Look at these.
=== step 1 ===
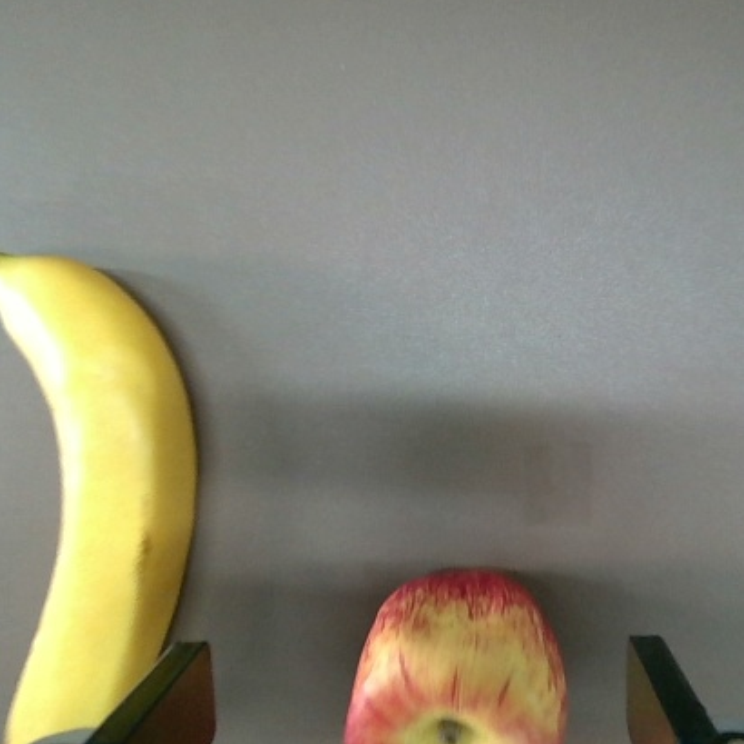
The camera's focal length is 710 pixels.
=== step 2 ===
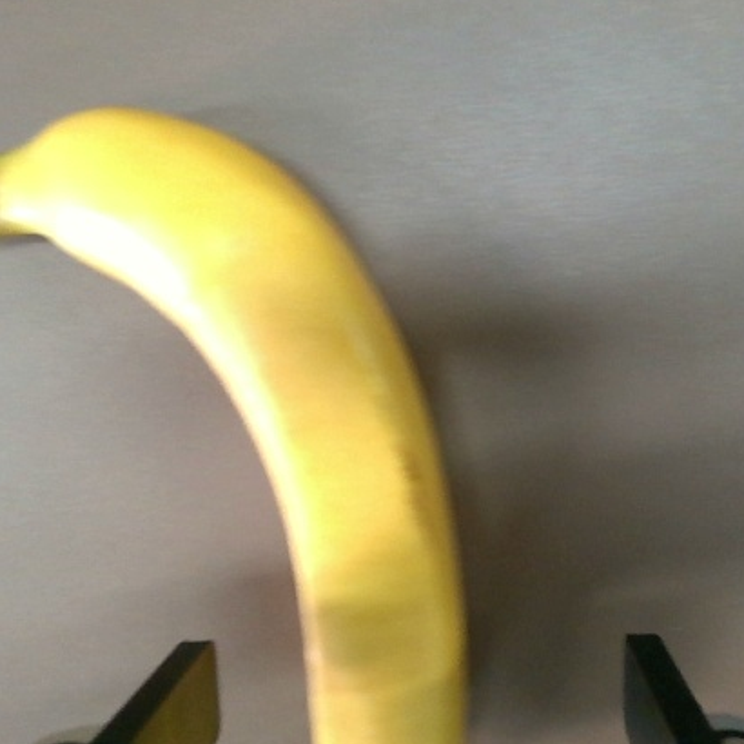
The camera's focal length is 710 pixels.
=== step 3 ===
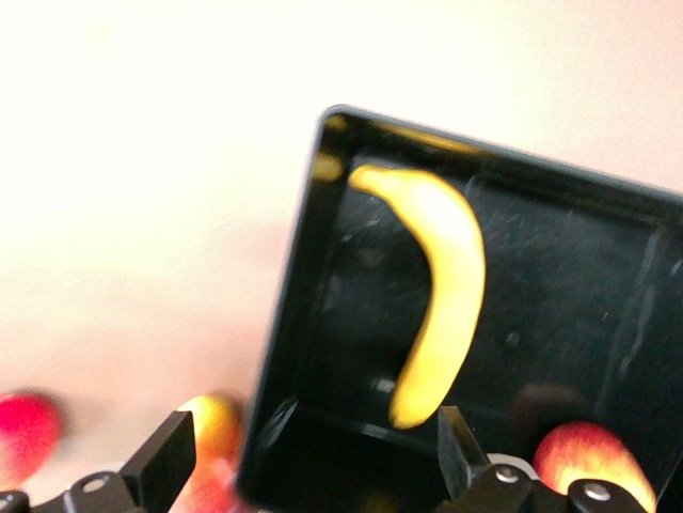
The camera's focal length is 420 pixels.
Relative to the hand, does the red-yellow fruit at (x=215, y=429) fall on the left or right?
Left, no doubt.
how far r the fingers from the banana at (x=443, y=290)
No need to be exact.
It measures 14 cm.
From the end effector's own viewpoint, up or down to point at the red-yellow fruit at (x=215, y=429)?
I'd say down.
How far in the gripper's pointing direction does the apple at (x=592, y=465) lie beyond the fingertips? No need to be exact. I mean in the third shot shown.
Around 10 cm forward.
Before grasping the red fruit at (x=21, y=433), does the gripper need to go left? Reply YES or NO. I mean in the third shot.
YES.
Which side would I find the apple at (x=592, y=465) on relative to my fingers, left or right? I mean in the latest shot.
Right, judging by the image.
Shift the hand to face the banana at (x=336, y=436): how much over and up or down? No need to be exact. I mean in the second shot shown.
The move is 2 cm to the left and 5 cm up.
